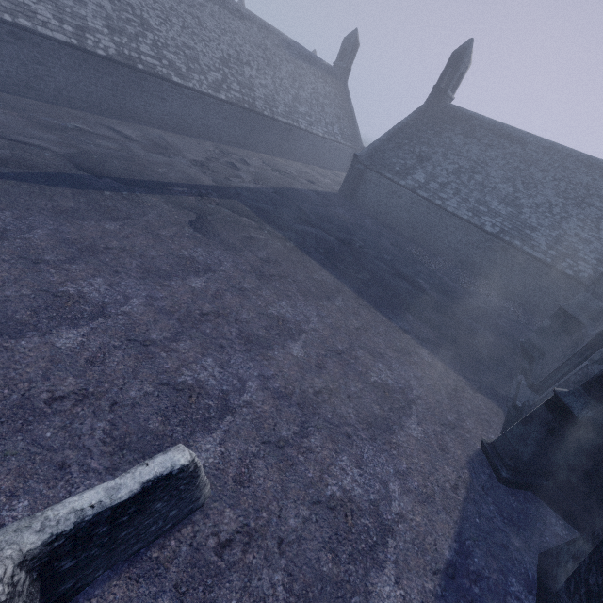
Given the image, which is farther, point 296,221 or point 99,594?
point 296,221

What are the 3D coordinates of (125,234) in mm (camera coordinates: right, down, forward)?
(-5186, -1988, 8898)

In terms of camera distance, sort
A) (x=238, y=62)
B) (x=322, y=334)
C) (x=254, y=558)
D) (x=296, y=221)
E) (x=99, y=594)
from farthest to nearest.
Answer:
(x=238, y=62)
(x=296, y=221)
(x=322, y=334)
(x=254, y=558)
(x=99, y=594)

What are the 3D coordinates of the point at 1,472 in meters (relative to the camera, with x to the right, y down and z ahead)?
(-3.75, 2.14, 3.77)

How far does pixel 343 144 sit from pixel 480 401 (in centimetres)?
3218

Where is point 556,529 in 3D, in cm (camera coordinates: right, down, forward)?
(530, 475, 627)

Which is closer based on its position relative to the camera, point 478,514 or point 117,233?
point 478,514

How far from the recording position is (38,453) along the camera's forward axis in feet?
13.3

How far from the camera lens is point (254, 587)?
3.81m

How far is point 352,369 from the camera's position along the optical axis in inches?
311

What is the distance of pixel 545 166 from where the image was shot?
2041 cm

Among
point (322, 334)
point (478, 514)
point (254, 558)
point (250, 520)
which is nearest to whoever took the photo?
point (254, 558)

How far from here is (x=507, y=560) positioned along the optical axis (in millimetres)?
5352

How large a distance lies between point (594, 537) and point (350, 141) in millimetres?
37260

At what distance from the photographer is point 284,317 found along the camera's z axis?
8.59 m

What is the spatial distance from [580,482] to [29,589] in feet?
29.7

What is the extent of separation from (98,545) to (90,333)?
408 cm

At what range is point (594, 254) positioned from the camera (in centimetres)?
1711

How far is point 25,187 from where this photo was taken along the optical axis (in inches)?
348

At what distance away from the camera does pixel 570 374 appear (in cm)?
834

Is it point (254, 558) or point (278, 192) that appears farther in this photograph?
point (278, 192)

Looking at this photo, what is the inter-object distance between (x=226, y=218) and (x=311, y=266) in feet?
13.5

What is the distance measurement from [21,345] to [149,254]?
4.00 metres
